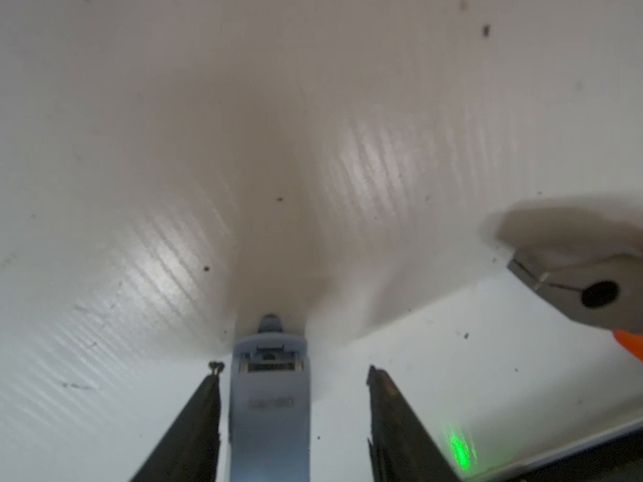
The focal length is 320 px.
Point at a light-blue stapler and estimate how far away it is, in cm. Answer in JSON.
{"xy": [269, 402], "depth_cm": 8.7}
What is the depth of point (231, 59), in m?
0.072
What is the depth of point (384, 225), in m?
0.096
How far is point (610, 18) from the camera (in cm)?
7.8
